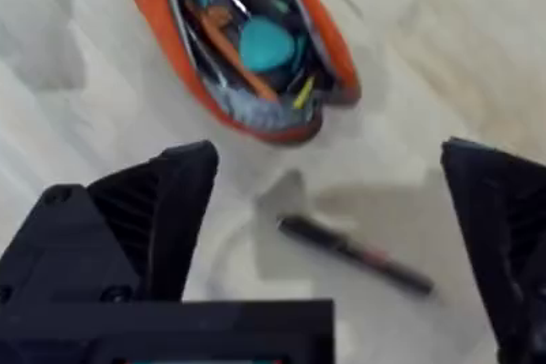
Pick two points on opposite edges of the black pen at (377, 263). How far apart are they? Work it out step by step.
Actual size ≈ 13.1 cm
Endpoints: (280, 218), (433, 289)
Apparent size = sqrt((433 - 280)^2 + (289 - 218)^2) = 169 px
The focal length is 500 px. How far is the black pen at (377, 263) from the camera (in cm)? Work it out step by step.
Distance = focal length * actual size / apparent size = 500 * 13.1 / 169 = 38.8 cm
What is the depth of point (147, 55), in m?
0.41
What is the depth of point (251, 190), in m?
0.40
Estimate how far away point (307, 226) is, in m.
0.39
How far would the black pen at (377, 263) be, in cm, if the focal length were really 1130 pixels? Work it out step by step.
Distance = focal length * actual size / apparent size = 1130 * 13.1 / 169 = 87.6 cm
